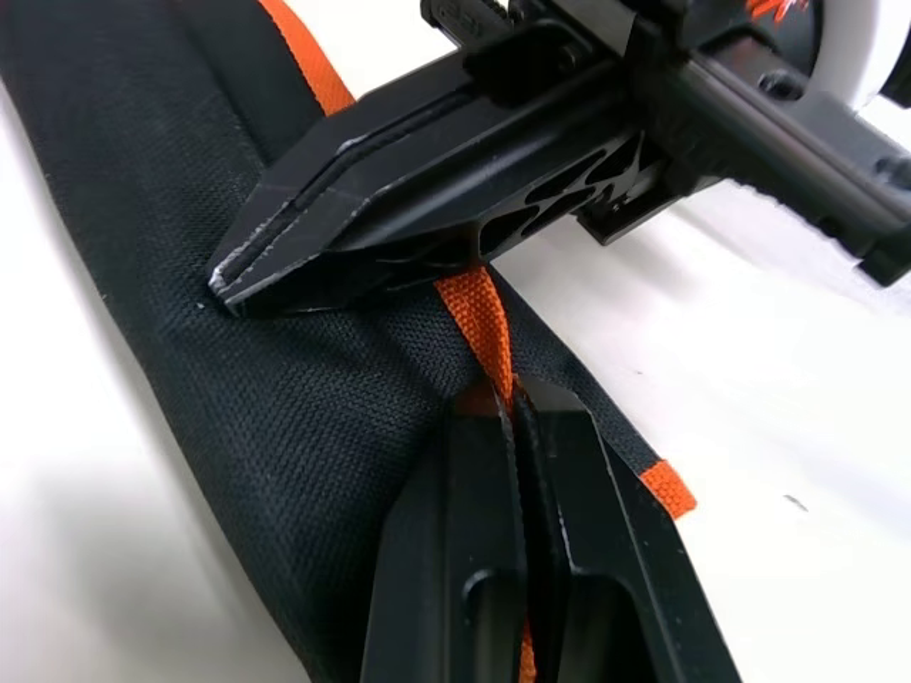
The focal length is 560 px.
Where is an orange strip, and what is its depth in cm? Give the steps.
Position in the image: (665, 484)
Edges: (652, 468), (687, 511)
Apparent size = sqrt((687 - 652)**2 + (511 - 468)**2) = 55 px
Physical size ~ 1.0 cm
Depth = focal length * physical size / apparent size = 560 * 1.0 / 55 = 10.2 cm
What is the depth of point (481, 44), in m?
0.094
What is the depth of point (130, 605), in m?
0.081
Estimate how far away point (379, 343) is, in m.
0.097
